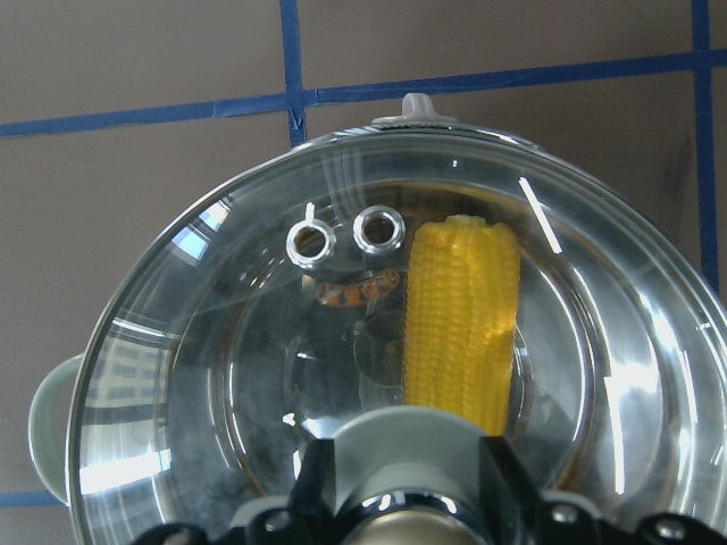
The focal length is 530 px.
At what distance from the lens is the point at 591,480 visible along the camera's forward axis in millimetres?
245

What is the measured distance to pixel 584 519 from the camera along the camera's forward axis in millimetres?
107

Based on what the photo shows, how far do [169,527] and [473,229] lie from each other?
0.16m

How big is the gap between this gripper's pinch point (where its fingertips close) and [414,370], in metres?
0.08

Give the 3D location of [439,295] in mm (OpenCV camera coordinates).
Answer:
(30, 12, 229)

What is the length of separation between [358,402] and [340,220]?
0.376ft

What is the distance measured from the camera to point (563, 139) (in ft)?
1.02

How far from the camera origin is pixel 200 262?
0.705ft

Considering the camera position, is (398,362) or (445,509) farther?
(398,362)

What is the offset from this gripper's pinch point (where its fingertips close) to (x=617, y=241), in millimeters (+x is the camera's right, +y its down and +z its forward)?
(78, -70, 30)

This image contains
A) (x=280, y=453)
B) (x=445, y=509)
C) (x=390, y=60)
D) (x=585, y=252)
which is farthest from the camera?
(x=390, y=60)

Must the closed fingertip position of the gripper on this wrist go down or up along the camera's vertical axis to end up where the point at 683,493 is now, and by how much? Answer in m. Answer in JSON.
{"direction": "down", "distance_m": 0.027}

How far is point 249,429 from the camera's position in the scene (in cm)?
27.7

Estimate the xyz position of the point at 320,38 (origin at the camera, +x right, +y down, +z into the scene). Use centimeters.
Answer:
(-3.0, -13.8, 31.3)

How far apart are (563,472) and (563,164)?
0.16 meters

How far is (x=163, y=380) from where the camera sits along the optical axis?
225 millimetres

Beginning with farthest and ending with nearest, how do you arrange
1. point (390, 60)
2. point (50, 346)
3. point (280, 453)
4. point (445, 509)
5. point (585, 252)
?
point (50, 346) → point (390, 60) → point (280, 453) → point (585, 252) → point (445, 509)

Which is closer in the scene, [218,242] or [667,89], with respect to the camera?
[218,242]

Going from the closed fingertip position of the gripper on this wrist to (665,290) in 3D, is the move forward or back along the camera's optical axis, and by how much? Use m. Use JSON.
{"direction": "forward", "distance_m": 0.029}

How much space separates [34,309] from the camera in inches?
13.09

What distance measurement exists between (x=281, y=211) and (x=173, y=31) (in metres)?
0.17

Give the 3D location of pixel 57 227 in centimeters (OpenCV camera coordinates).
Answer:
(-19.6, -2.6, 32.8)

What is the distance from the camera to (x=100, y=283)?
32.9 cm

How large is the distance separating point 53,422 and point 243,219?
115 mm

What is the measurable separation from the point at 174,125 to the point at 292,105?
0.242 ft

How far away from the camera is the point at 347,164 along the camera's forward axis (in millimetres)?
207
